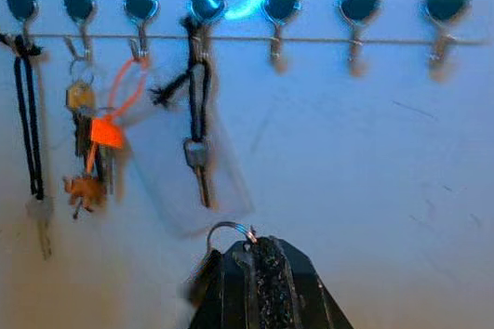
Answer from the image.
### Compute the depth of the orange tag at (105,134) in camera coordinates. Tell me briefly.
It's 22.6 cm away.

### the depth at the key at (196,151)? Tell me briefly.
That's 23.5 cm.

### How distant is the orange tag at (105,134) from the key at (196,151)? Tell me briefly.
Somewhere around 5.6 cm.

